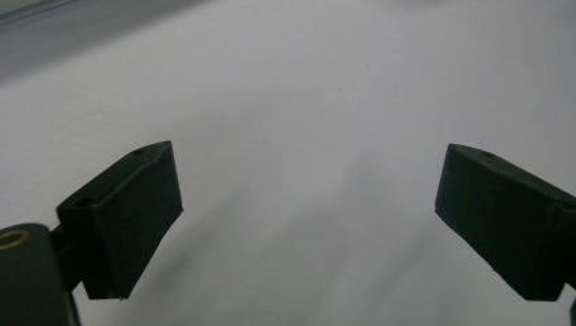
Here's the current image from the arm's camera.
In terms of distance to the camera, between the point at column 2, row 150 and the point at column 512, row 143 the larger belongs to the point at column 512, row 143.
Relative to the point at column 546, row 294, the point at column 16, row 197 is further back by 49 millimetres.
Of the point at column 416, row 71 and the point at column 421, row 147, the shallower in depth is the point at column 421, row 147.
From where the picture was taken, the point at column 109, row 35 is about 164 millimetres away.
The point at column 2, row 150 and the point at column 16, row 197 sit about 25 millimetres from each other.
